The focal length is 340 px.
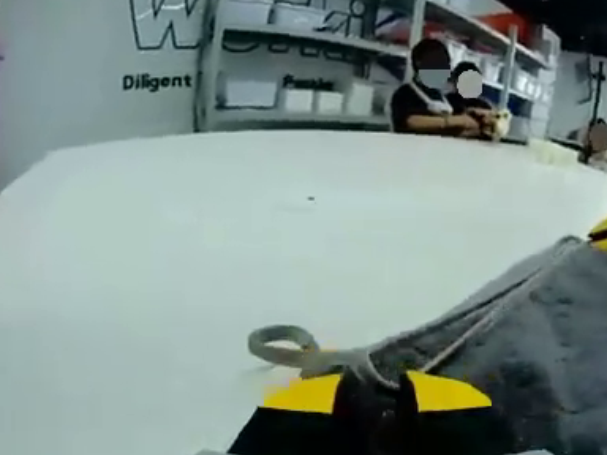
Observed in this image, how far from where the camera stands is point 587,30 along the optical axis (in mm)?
3074

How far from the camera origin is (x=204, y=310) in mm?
207

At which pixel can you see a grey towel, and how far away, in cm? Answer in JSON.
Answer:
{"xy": [577, 356], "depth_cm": 13.6}

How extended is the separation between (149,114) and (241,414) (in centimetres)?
251.1

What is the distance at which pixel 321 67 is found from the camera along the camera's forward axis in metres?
2.671

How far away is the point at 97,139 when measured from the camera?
203.9 centimetres

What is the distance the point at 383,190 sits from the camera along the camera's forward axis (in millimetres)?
476

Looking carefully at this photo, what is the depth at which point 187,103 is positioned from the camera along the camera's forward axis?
2.300m

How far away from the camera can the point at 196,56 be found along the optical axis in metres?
2.181

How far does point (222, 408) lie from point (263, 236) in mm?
190

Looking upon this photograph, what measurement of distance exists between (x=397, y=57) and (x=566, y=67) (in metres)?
3.890

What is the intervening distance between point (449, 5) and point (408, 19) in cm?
49.6

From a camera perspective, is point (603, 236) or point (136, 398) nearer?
point (136, 398)

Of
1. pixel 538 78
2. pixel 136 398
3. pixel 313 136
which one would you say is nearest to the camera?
pixel 136 398

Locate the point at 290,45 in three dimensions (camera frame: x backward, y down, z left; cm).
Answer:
(-245.9, -147.4, 16.9)

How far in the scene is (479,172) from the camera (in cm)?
67.5

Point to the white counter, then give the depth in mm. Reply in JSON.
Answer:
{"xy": [97, 277], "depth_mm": 229}

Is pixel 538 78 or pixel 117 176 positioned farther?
pixel 538 78

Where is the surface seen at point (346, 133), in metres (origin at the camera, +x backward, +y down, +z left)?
(-1.067, -0.308, -0.136)
